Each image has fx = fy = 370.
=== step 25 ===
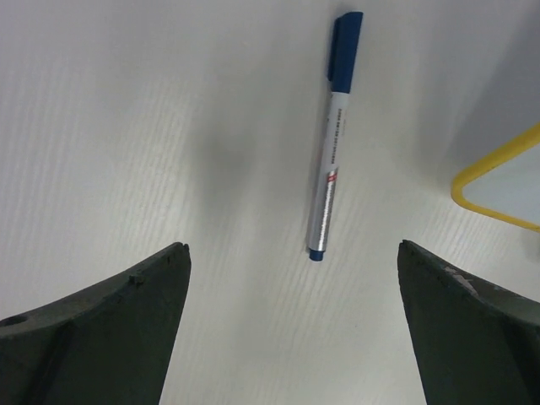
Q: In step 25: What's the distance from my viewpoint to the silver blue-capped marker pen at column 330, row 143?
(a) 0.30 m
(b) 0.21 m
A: b
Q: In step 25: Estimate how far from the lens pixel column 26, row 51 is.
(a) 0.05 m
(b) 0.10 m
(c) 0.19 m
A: c
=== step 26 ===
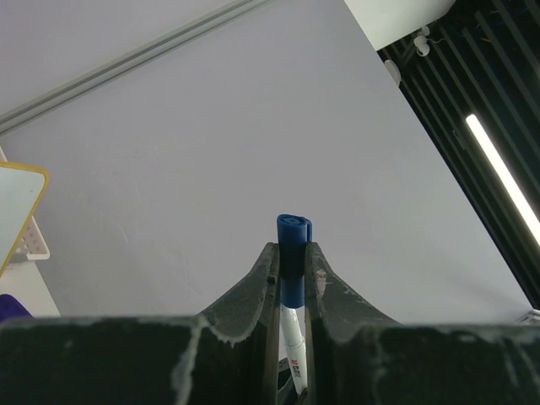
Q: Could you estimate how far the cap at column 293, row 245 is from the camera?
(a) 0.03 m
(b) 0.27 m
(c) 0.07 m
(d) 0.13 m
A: d
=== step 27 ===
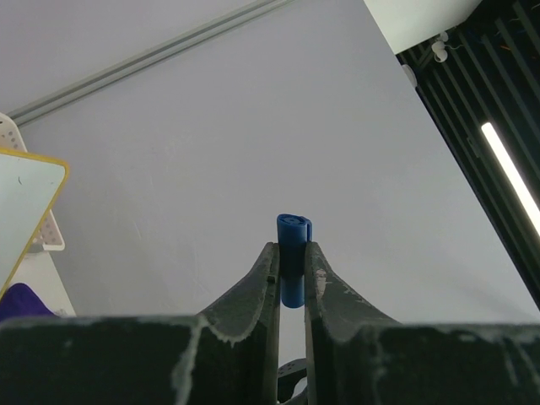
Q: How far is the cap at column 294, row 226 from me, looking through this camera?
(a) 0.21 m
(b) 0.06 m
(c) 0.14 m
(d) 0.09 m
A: c
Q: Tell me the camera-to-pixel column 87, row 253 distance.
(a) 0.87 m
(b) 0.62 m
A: a
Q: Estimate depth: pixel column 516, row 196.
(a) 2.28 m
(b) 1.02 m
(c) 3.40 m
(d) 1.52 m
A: a
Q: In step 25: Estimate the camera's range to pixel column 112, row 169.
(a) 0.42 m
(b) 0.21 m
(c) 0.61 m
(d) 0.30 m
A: b
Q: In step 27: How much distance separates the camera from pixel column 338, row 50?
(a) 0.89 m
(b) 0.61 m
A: a
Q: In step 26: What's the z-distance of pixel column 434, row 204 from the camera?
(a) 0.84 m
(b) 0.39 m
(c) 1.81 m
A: a
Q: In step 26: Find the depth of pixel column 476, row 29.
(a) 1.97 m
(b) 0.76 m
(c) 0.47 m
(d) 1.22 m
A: a
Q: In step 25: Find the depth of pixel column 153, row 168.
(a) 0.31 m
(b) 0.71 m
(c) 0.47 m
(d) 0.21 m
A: d
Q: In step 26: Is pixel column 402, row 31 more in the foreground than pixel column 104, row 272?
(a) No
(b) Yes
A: a
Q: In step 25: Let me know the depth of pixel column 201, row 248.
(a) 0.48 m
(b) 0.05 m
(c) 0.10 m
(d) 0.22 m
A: d
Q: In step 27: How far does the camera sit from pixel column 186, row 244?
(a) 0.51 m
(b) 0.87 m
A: b
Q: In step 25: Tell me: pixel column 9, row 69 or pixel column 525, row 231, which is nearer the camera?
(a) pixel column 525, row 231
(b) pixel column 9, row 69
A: b
